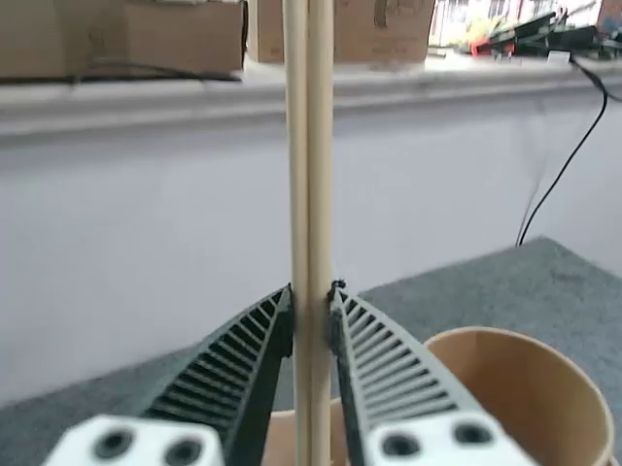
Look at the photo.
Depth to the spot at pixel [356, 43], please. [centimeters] The depth is 44.7 centimeters.
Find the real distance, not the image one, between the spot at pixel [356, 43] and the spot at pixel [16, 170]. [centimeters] My estimate is 32.5 centimeters.
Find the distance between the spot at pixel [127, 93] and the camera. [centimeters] Somewhere near 31.5 centimeters.
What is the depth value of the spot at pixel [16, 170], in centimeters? The spot at pixel [16, 170] sits about 31.9 centimeters away.
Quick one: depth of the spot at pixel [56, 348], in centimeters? 38.8 centimeters.
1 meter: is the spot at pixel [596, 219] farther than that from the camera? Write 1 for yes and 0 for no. 0
